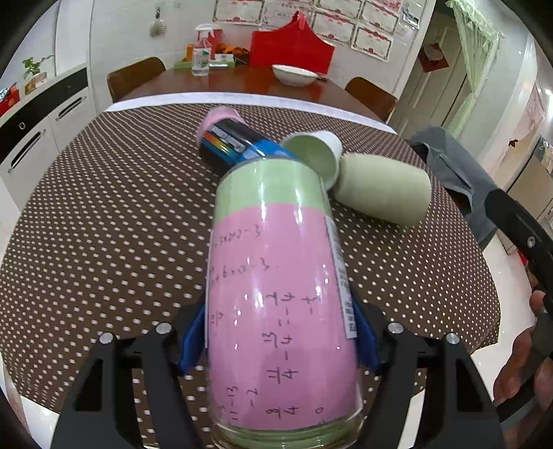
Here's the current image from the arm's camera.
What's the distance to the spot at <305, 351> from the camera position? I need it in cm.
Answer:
6.4 cm
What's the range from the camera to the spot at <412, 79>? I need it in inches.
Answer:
59.9 in
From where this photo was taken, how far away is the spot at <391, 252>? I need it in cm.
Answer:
22.5 cm
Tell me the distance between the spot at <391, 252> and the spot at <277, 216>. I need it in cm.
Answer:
19.5 cm
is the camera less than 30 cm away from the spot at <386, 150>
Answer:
Nope
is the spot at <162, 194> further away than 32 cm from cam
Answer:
Nope
